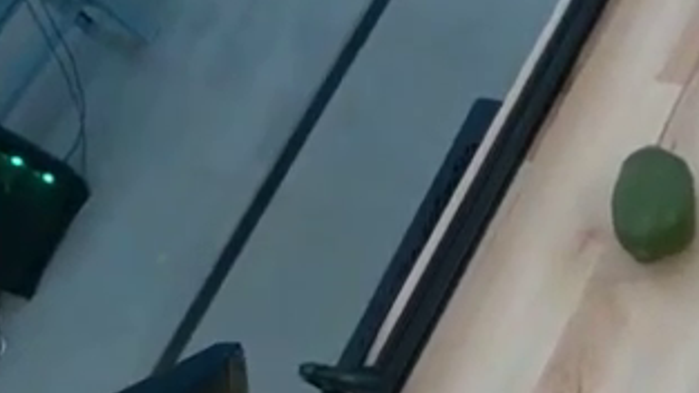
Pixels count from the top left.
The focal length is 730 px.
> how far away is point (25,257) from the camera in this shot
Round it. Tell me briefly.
2.7 metres, roughly.
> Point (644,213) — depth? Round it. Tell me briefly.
Looks like 0.4 metres.
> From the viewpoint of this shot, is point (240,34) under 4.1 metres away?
yes
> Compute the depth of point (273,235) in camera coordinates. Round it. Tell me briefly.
2.1 metres.
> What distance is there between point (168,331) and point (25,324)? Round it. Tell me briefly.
Around 0.8 metres, point to point.
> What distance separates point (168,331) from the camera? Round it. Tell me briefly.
Depth: 2.2 metres.
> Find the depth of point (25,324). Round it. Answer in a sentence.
Its depth is about 2.7 metres.
